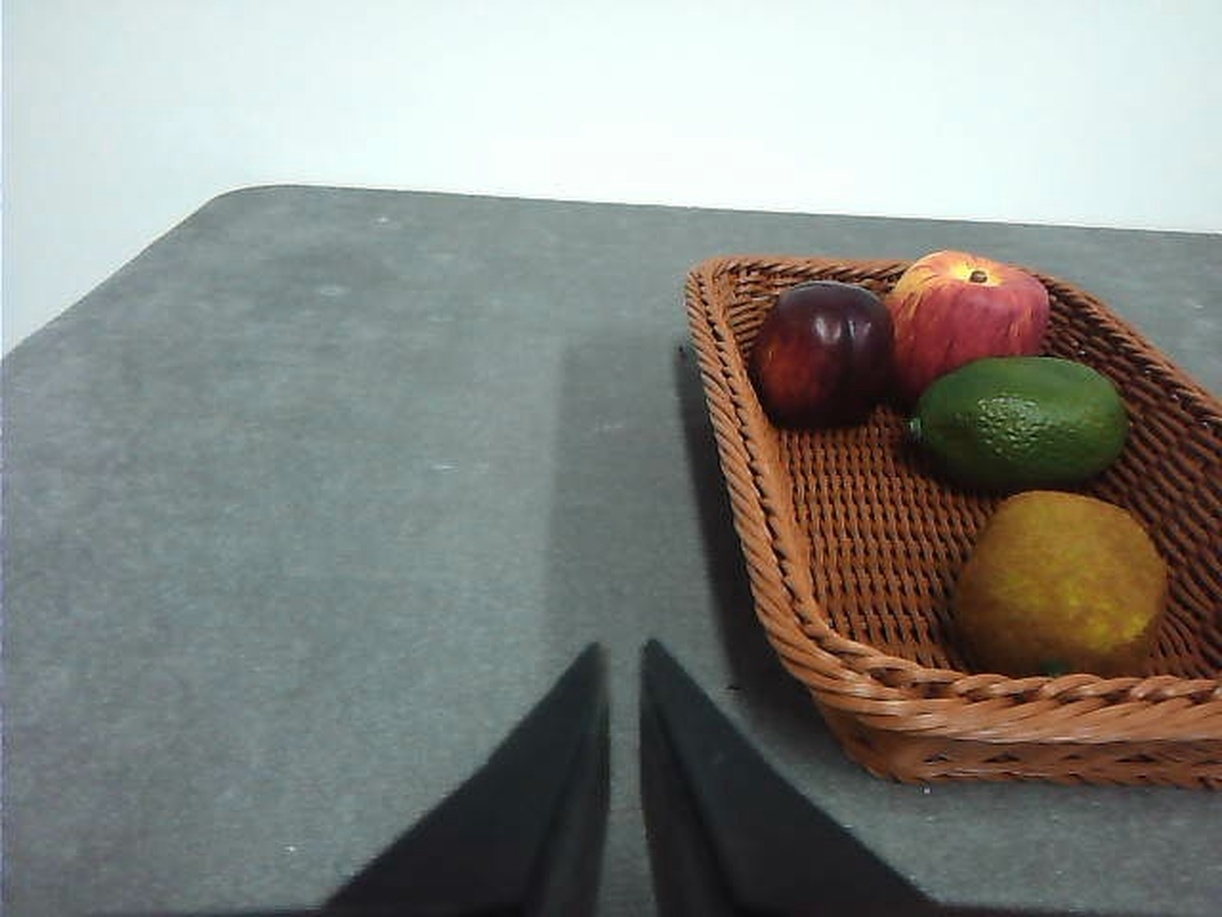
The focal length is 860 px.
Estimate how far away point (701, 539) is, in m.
0.339
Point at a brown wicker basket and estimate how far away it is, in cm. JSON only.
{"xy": [764, 480], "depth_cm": 27.0}
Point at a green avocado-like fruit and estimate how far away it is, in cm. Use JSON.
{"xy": [1018, 421], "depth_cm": 33.2}
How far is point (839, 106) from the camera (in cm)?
68.0
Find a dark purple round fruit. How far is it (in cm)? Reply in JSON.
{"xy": [823, 354], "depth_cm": 36.6}
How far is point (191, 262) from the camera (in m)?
0.553
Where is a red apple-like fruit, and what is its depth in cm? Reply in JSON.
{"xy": [970, 314], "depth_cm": 36.9}
